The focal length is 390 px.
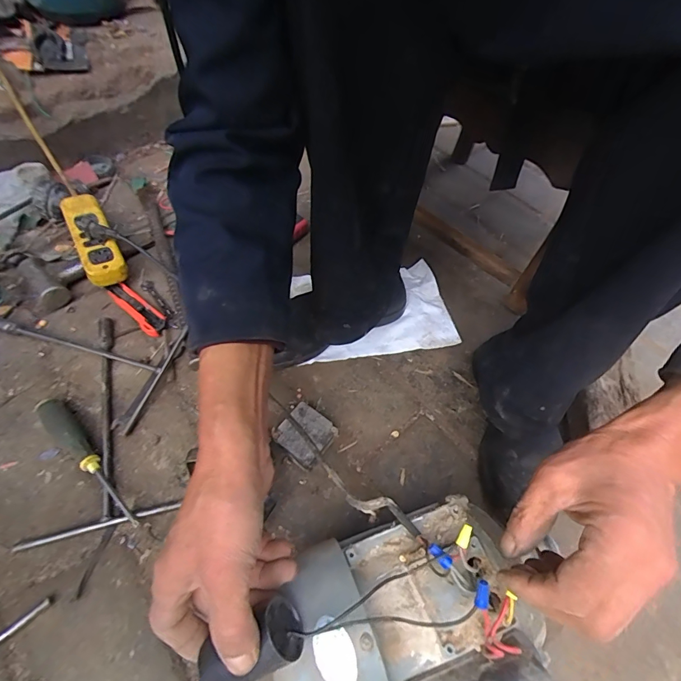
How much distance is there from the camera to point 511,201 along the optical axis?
33.64 inches

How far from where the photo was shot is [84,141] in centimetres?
77.1

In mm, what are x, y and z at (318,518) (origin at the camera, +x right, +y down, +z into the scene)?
(-25, 208, 460)

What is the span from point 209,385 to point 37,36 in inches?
37.83

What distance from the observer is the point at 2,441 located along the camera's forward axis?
1.643ft

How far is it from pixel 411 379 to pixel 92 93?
0.818 meters

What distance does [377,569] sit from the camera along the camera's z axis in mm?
316

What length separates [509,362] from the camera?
38.7 cm

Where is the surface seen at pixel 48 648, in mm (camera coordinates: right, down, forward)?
(-289, 305, 388)

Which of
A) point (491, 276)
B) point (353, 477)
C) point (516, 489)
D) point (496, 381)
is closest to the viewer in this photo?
point (496, 381)

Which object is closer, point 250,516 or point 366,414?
point 250,516

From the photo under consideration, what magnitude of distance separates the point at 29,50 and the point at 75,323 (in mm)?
578

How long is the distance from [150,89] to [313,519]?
879mm

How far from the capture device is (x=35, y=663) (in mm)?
382

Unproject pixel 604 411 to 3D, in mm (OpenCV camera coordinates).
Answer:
(331, 89, 491)

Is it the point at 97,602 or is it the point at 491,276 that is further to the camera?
the point at 491,276

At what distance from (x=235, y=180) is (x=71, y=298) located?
19.88 inches

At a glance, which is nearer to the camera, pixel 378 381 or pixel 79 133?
pixel 378 381

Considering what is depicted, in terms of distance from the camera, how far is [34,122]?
0.693 metres

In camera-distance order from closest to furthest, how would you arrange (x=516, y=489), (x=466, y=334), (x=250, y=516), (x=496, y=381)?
(x=250, y=516) → (x=496, y=381) → (x=516, y=489) → (x=466, y=334)

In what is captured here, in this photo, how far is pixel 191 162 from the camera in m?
0.292

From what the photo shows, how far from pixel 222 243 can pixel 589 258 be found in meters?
0.278

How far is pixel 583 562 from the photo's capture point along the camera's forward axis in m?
0.223
